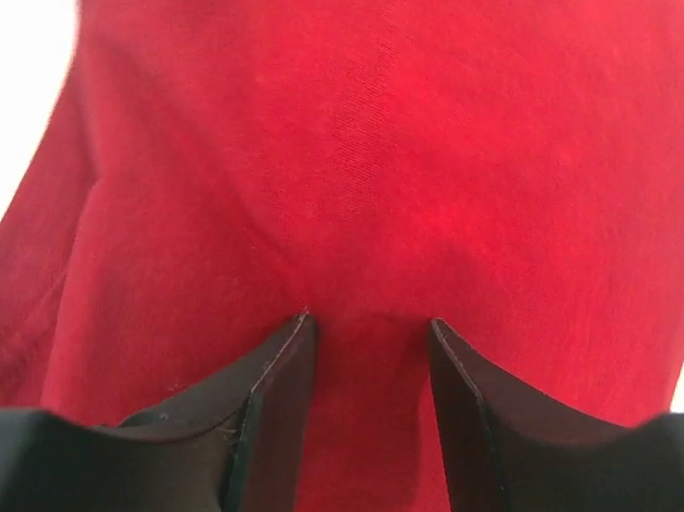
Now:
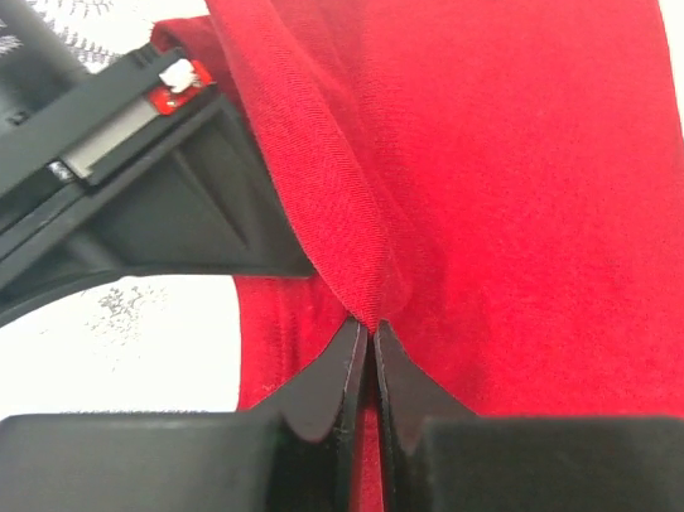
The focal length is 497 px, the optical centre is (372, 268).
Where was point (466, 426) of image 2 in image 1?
on the gripper
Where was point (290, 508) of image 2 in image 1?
on the gripper
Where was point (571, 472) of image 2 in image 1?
on the gripper
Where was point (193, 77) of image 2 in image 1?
out of view
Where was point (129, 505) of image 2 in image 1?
on the gripper
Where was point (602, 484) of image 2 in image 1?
on the gripper
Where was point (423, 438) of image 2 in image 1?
on the gripper
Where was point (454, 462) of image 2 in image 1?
on the gripper
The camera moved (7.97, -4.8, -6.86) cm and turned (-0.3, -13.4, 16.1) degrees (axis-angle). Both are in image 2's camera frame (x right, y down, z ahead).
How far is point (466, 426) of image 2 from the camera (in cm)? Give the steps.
Same point in image 1: it moves with the camera, so can't triangulate
Depth by eye ≈ 3.4 cm
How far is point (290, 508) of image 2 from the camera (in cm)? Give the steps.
Same point in image 1: it moves with the camera, so can't triangulate
Depth by eye ≈ 4.1 cm
